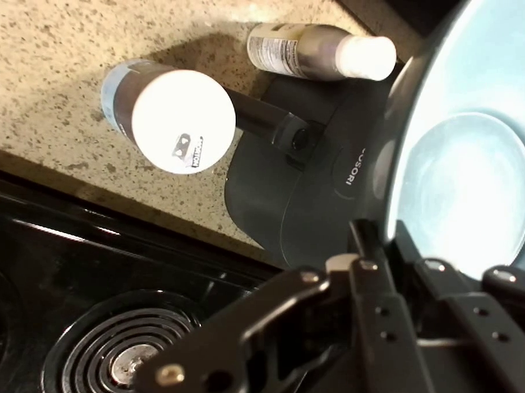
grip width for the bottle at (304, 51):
5 centimetres
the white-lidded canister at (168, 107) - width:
8 centimetres
